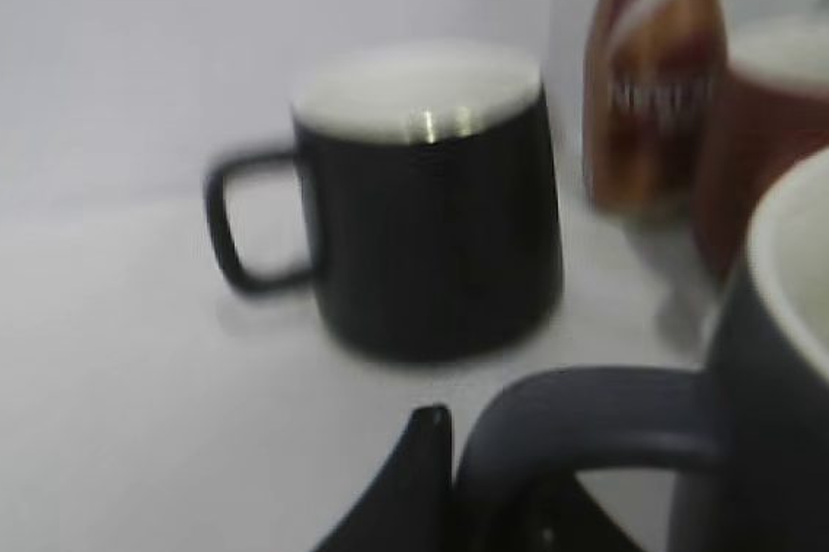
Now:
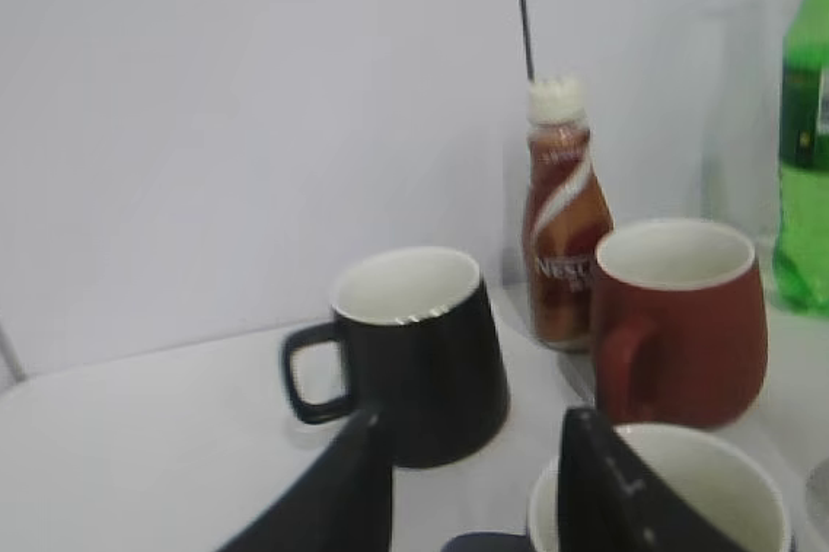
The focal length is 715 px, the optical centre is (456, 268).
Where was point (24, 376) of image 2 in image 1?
out of view
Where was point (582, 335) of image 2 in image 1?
[666, 195]
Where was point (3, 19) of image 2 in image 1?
out of view
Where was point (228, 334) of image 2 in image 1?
[149, 194]
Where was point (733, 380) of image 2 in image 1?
out of view
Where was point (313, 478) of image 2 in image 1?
on the gripper
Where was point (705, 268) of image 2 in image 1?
out of view
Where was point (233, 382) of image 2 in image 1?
[148, 253]
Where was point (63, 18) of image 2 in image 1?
out of view
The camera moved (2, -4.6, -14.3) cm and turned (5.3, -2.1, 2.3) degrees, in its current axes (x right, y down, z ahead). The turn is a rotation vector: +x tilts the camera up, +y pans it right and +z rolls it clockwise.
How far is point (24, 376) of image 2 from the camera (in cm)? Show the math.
In image 1: out of view, so can't triangulate
Estimated depth ≈ 51.4 cm
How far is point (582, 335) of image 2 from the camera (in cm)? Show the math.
In image 1: (666, 195)
Lens distortion: small
Corrected for the turn = (666, 195) rotated by (-5.3, 2.1, -2.3) degrees = (692, 252)
Shift in x = 692 - 582 = 110 px
Pixels from centre = 692 - 456 = 236 px
Depth = (focal length * move right - pixels from centre * move ahead) / shift = (715 * 2 - 236 * (-14.3)) / 110 = (1430 - (-3374.8)) / 110 = 4804.8 / 110 = 43.7 cm
